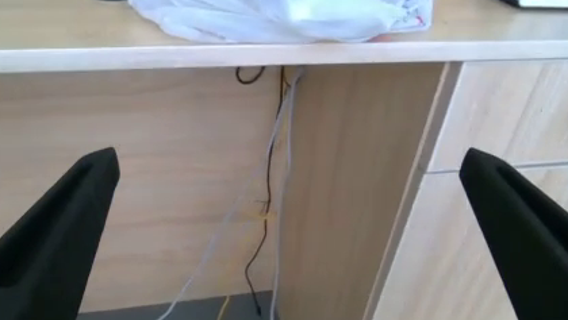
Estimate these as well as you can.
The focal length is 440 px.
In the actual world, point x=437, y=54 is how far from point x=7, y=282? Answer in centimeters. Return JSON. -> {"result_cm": 40.0}
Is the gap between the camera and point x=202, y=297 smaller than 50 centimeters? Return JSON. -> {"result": false}
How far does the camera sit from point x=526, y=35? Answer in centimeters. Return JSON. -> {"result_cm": 44.0}
